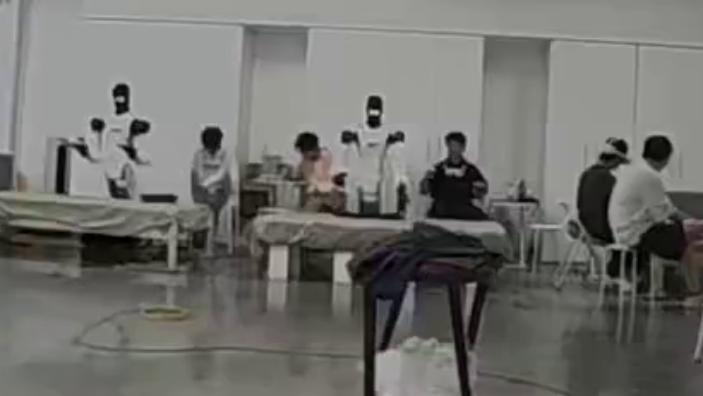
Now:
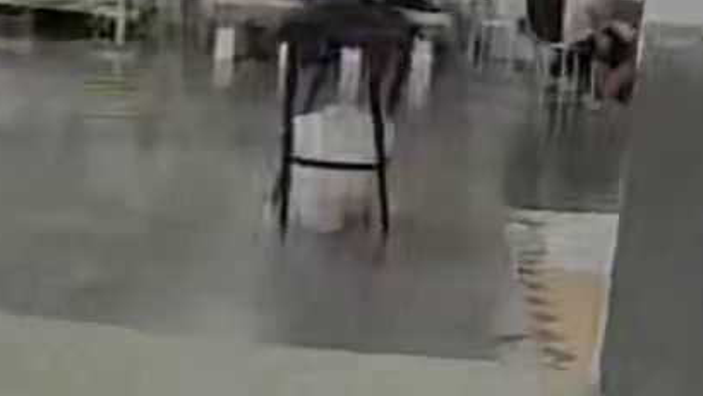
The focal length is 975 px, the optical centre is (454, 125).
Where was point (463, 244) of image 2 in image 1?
out of view
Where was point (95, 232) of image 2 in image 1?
out of view
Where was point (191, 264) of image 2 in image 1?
out of view
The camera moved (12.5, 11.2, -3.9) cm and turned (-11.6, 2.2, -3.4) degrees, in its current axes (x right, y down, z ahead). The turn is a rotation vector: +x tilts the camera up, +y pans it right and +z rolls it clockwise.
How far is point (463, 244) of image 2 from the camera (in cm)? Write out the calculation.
Same point in image 1: out of view, so can't triangulate
Estimated depth ≈ 326.0 cm
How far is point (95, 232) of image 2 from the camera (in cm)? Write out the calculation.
Same point in image 1: out of view, so can't triangulate
Estimated depth ≈ 289.5 cm
